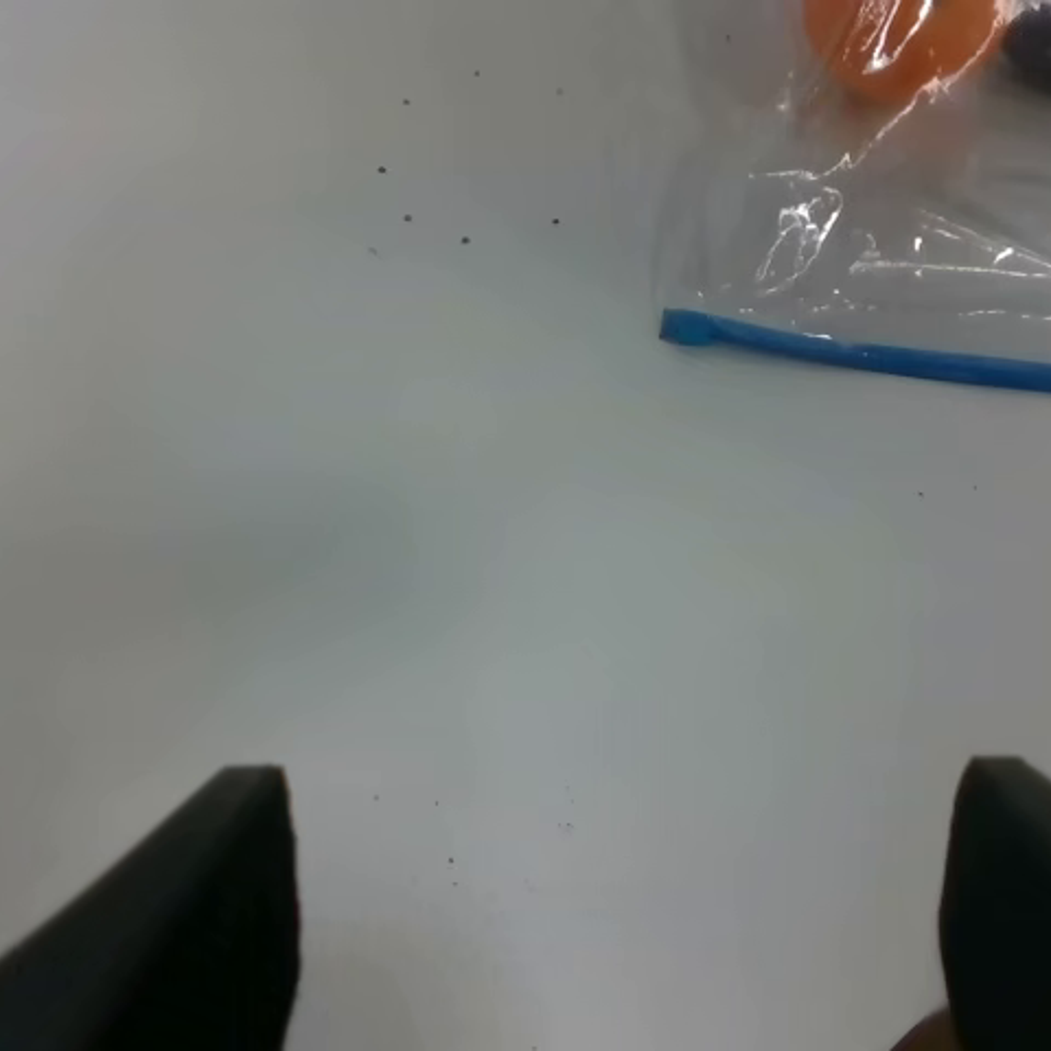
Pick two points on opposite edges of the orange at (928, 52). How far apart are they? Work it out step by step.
Actual size ≈ 6.3 cm
Edges: (819, 52), (988, 52)
Apparent size = 988 − 819 = 169 px
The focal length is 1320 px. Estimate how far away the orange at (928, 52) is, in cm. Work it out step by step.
Depth = focal length × actual size / apparent size = 1320 × 6.3 / 169 = 49.2 cm
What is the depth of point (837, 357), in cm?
45.6
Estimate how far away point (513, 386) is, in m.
0.446
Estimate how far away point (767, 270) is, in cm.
47.5
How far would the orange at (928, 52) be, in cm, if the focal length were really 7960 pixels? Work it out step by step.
Depth = focal length × actual size / apparent size = 7960 × 6.3 / 169 = 296.7 cm
